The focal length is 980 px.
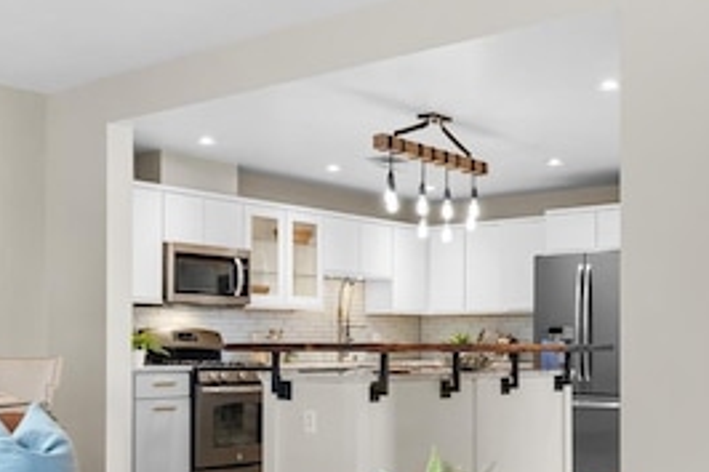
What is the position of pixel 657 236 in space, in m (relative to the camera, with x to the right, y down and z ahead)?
(1.15, 0.01, 3.74)

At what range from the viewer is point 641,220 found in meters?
3.78

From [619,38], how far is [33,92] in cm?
372

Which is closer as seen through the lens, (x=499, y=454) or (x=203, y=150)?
(x=499, y=454)

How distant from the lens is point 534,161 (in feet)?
24.1

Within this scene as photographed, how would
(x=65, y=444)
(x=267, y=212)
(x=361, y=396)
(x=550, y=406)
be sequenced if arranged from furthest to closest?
(x=267, y=212)
(x=550, y=406)
(x=361, y=396)
(x=65, y=444)

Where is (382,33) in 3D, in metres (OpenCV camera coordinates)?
(0.13, -0.92, 4.62)

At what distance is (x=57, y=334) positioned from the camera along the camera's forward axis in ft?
20.0

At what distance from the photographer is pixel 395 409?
17.1 feet

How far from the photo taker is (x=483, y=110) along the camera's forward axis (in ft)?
19.1

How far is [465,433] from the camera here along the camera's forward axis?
548cm

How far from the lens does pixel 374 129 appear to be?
6284 millimetres

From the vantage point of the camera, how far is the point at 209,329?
293 inches

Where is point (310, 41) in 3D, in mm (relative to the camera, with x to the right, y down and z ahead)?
(-215, -937, 4905)

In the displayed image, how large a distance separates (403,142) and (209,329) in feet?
9.03

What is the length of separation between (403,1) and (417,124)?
1.58 m

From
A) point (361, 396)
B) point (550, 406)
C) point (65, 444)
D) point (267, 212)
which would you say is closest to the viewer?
point (65, 444)

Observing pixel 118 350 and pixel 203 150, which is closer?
pixel 118 350

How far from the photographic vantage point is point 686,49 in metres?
3.75

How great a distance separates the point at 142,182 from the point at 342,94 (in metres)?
1.97

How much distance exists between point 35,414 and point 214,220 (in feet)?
13.2

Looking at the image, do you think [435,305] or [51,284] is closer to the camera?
[51,284]

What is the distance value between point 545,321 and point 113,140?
361 centimetres
